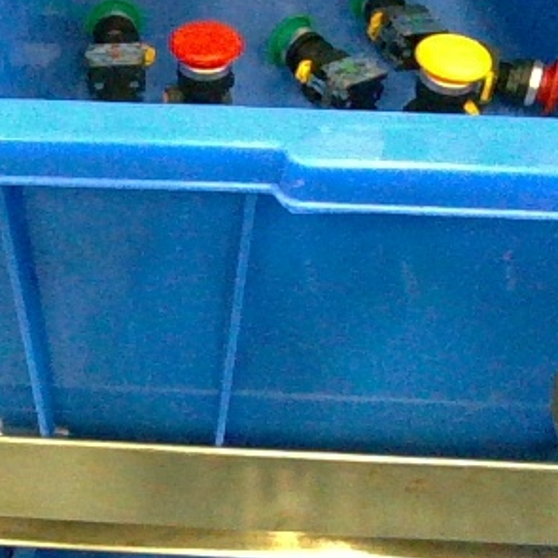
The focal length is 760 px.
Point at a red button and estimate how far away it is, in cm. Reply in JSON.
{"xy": [203, 46], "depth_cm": 40.9}
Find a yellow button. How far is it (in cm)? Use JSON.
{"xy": [453, 57], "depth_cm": 40.1}
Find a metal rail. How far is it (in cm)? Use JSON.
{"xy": [52, 492], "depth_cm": 28.7}
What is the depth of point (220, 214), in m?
0.202
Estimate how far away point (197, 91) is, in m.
0.415
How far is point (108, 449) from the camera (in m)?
0.276
